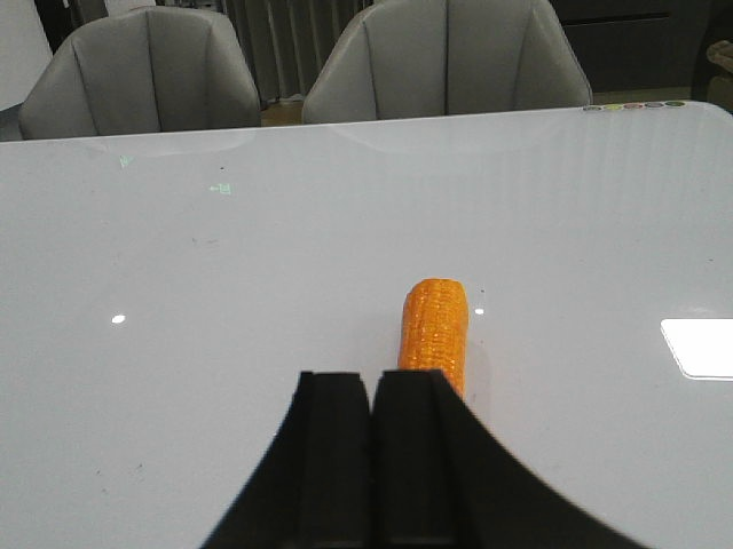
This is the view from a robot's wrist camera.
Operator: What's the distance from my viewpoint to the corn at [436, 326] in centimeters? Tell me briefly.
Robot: Depth: 34.1 centimetres.
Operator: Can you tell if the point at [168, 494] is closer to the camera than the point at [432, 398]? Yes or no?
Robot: No.
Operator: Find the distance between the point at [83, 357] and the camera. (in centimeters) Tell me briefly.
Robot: Close to 41.6 centimetres.
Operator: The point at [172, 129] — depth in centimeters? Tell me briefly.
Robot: Depth: 122.6 centimetres.
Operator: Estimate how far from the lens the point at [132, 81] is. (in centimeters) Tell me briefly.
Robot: 119.8 centimetres.
